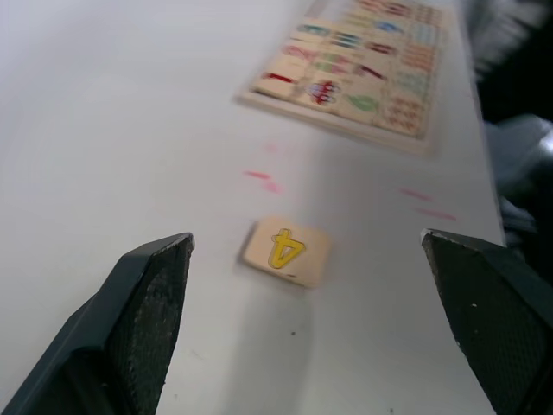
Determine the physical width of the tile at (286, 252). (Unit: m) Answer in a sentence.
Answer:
The width of the tile at (286, 252) is 0.037 metres.
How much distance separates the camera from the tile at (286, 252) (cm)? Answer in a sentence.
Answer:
From the lens, the tile at (286, 252) is about 15.9 centimetres away.
